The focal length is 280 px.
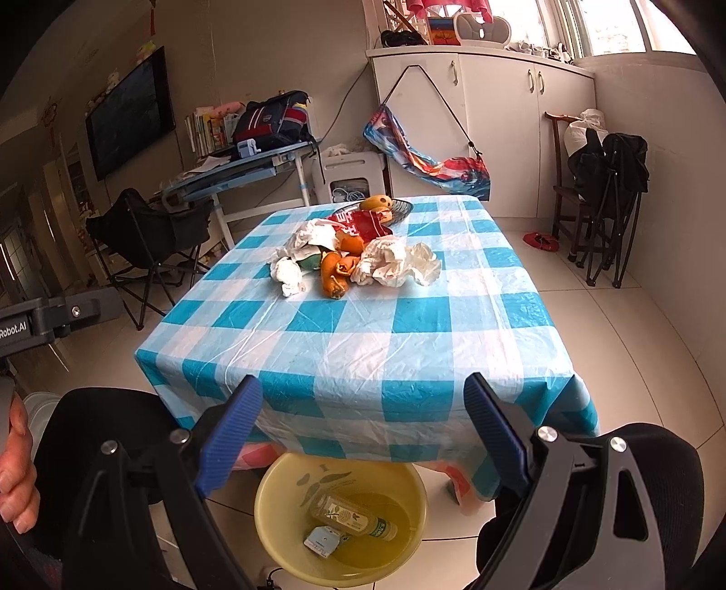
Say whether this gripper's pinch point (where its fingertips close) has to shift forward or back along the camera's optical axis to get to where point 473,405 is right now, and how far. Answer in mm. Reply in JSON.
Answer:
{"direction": "back", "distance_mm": 29}

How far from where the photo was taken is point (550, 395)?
17.2 centimetres

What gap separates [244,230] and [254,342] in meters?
1.725

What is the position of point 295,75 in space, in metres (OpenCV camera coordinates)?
(-0.374, -1.267, 1.127)

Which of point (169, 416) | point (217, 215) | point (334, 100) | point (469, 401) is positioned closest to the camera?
point (469, 401)

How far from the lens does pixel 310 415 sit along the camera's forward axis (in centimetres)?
22.8

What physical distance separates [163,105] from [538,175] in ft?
7.666

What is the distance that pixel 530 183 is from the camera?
114.1 cm

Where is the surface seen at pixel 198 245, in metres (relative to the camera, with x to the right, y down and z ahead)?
(-0.792, -0.283, 1.159)

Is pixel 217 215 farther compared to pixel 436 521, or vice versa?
pixel 217 215

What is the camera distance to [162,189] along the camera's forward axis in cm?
107.9

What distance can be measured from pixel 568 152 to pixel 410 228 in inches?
46.49

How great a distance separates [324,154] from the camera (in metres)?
1.232

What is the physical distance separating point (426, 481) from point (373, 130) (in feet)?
4.248

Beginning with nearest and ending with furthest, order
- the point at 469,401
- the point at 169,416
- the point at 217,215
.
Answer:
the point at 469,401, the point at 169,416, the point at 217,215

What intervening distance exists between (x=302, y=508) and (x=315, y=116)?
166.3cm

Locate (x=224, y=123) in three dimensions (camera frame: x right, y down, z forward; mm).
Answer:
(-796, -1039, 1214)

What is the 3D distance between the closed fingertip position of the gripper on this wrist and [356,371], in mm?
87

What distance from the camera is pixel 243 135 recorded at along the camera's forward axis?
981 mm

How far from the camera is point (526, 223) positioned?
127.5cm

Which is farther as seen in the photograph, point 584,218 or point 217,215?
point 217,215

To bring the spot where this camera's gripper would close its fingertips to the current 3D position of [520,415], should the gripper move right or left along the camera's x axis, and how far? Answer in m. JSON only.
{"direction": "right", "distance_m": 0.052}

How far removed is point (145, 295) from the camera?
99.5cm

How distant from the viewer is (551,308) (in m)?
0.821

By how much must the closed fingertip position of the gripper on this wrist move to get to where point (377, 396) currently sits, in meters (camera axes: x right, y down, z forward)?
(0.010, 0.032, 0.071)

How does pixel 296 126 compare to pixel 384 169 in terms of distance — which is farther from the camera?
pixel 384 169

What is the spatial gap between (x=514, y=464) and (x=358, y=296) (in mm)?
256
